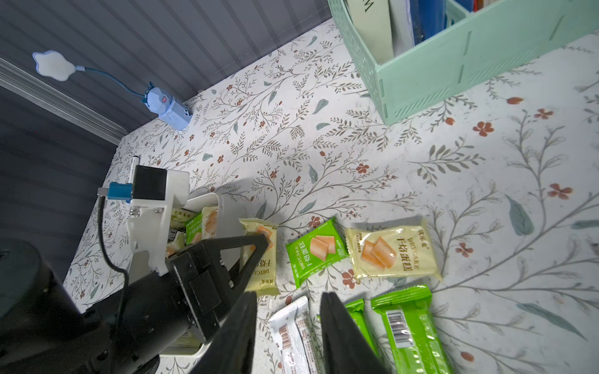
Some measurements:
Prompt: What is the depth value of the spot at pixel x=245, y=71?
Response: 53 cm

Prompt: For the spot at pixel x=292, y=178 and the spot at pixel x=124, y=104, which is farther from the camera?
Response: the spot at pixel x=124, y=104

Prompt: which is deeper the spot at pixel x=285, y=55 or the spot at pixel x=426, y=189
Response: the spot at pixel x=285, y=55

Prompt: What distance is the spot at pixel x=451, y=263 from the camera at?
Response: 20 cm

